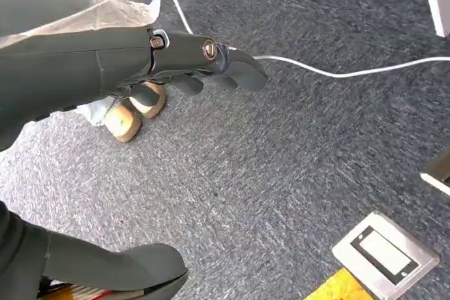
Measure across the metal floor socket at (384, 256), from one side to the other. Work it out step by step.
Real span ≈ 11.8 cm
Edges: (360, 280), (408, 233)
Apparent span = √((408 − 360)² + (280 − 233)²) = 67 px
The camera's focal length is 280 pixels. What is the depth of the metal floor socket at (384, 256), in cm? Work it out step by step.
Depth = focal length × real span ÷ apparent span = 280 × 11.8 ÷ 67 = 49.3 cm
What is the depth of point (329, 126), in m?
0.631
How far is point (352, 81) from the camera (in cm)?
64.6
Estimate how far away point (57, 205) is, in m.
1.006
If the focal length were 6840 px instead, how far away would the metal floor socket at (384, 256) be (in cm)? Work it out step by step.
Depth = focal length × real span ÷ apparent span = 6840 × 11.8 ÷ 67 = 1204.7 cm
